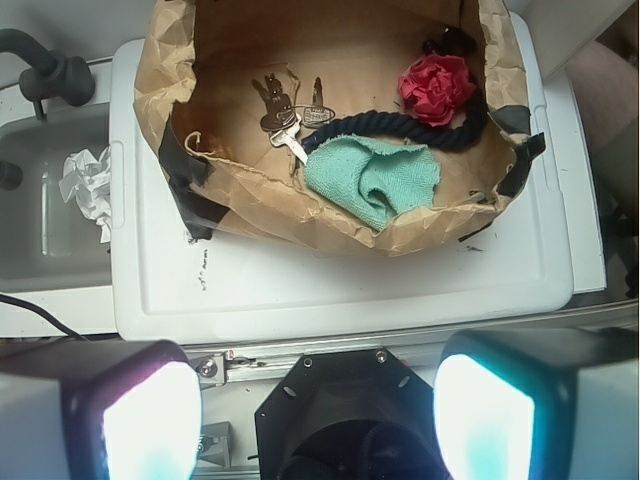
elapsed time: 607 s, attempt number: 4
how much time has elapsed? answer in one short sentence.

607 s have elapsed.

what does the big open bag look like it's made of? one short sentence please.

it looks like it's made of brown paper.

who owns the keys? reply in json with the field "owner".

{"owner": "can't tell from the photo"}

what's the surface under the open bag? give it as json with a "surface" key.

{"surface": "a white plastic lid or board"}

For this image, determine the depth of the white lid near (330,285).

0.284 m

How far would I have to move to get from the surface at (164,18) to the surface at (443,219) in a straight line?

0.204 m

